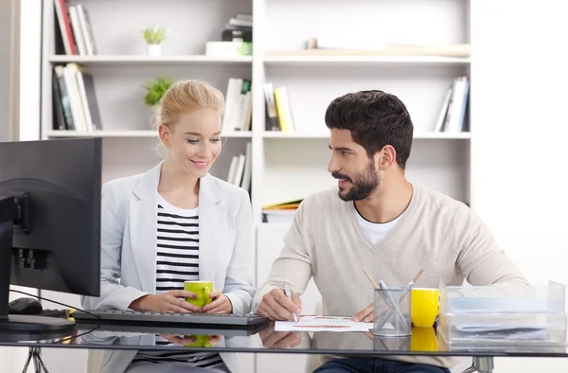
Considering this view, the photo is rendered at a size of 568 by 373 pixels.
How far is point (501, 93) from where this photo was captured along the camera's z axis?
400 cm

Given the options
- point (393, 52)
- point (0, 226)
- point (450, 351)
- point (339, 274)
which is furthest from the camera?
point (393, 52)

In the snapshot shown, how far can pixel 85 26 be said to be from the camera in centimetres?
404

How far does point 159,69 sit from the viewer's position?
13.7 ft

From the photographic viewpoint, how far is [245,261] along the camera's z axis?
2445mm

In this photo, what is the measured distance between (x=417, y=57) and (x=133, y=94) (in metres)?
1.42

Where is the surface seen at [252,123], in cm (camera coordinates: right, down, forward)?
(-15, -30, 393)

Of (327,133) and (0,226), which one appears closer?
(0,226)

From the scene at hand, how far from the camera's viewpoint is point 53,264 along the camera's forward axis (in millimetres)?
1865

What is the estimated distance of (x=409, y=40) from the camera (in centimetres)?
412

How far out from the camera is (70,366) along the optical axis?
13.0 ft

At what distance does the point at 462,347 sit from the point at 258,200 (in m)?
2.36

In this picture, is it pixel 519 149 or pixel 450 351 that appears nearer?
pixel 450 351

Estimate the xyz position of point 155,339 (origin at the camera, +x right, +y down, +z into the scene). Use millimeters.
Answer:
(-258, 308, 1673)

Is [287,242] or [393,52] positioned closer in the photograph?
[287,242]

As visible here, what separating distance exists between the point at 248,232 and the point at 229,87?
5.33 feet

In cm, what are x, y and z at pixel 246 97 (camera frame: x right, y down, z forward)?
(-18, -43, 397)

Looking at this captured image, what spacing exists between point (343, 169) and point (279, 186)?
1827 millimetres

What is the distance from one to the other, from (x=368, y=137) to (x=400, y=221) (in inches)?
9.8

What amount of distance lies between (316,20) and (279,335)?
2.66 m

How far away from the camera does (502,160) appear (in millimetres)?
4000

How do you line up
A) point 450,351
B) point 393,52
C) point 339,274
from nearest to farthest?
point 450,351
point 339,274
point 393,52

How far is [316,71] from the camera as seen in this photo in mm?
4137
